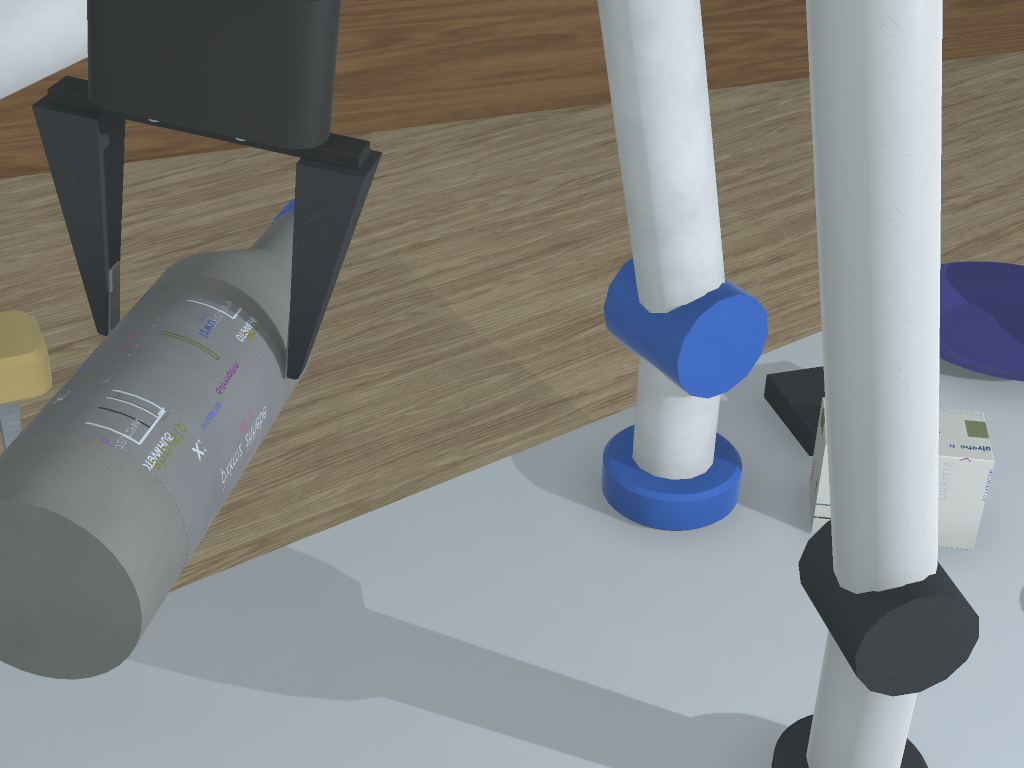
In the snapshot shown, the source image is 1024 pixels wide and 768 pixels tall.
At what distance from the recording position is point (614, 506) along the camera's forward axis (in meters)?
1.090

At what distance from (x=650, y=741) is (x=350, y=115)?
2.737 metres

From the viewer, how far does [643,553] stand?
41.45 inches

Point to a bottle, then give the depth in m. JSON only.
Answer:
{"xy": [140, 457], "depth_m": 0.487}

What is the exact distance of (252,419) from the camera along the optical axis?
0.555m

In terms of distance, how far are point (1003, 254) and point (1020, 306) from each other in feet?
5.566

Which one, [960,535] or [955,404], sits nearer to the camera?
[960,535]

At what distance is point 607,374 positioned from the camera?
2.549 metres

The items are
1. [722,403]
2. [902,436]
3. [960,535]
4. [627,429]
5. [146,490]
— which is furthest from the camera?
[722,403]

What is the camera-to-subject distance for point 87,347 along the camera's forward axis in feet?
8.557

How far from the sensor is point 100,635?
47.5 cm

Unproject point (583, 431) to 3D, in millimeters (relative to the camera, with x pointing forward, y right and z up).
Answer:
(1187, 60, -40)

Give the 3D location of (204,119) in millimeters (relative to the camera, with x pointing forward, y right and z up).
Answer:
(519, -114, 98)

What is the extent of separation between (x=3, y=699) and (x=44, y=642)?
0.486 meters

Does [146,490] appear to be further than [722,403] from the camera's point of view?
No

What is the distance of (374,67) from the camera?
11.146 ft

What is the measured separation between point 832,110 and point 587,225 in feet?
8.151

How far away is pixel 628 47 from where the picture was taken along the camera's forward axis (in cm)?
86.8
